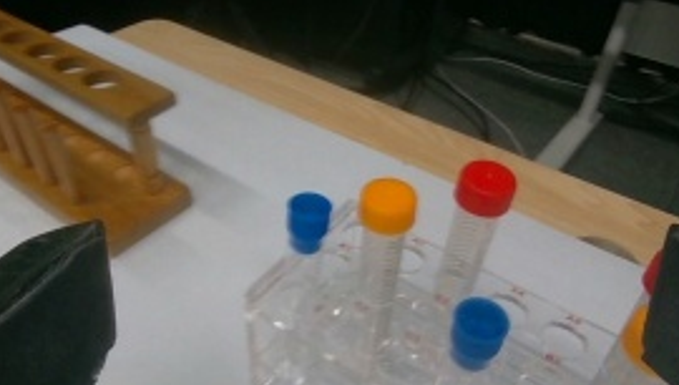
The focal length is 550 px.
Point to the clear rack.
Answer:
[292,325]

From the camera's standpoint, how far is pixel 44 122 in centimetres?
41.2

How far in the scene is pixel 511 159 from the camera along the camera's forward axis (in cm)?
46.9

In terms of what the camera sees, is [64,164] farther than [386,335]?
Yes

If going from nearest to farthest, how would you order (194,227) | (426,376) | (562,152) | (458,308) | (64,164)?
(458,308) → (426,376) → (64,164) → (194,227) → (562,152)

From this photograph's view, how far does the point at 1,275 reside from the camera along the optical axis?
0.066 m

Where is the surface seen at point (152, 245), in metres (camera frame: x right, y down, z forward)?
(-0.117, 0.033, 0.338)

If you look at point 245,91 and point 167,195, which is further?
point 245,91

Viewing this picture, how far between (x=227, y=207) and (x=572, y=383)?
24.2 cm

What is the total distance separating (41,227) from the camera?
0.343 m

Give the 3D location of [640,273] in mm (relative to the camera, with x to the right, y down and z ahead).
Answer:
(188, 51, 346)

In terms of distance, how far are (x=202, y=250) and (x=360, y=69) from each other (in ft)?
4.693

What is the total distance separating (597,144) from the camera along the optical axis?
1.621 meters

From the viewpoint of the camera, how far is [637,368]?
0.163 metres

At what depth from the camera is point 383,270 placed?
21.2cm

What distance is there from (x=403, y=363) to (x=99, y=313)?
14.7 cm

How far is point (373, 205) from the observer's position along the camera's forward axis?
195 millimetres

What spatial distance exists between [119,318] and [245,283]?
0.072 m
